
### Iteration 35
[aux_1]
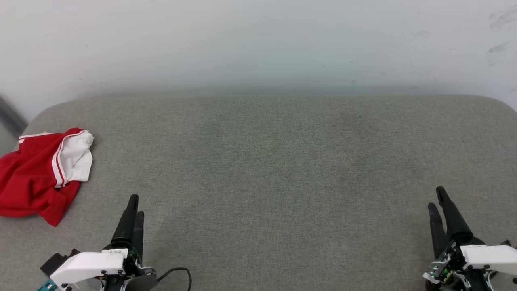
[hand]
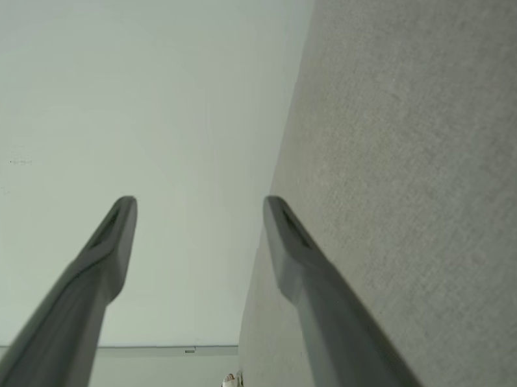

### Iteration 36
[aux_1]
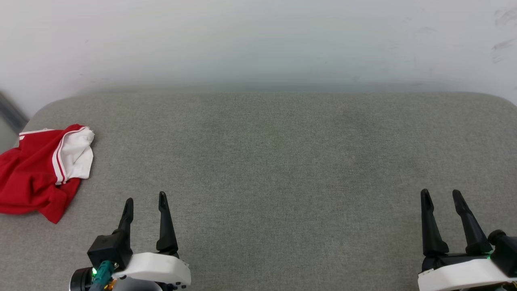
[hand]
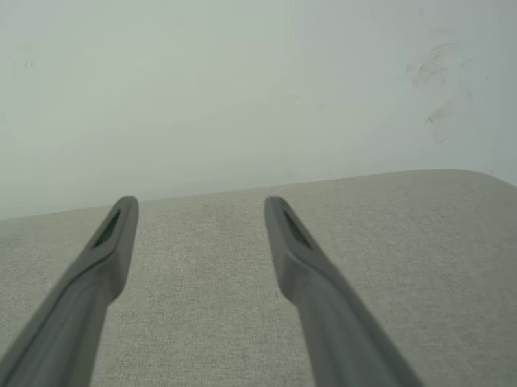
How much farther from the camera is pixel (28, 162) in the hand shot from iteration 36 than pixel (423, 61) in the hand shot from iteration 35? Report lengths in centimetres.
43.5 centimetres
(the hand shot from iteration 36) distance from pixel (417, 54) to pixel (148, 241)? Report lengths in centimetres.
55.3 centimetres
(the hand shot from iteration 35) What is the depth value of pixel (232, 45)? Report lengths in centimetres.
54.6 centimetres
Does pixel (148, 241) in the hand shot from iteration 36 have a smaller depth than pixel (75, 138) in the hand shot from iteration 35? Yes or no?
yes
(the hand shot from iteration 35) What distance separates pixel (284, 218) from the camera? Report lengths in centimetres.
9.7 centimetres
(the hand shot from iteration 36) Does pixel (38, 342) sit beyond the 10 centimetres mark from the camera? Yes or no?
no
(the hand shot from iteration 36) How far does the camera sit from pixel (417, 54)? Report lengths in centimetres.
59.6 centimetres
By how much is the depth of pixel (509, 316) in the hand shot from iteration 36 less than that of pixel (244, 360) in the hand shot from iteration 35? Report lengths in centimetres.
35.6 centimetres
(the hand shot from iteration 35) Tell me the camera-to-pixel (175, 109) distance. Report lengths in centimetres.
59.3 centimetres
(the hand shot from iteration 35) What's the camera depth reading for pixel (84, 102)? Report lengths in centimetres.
55.1 centimetres
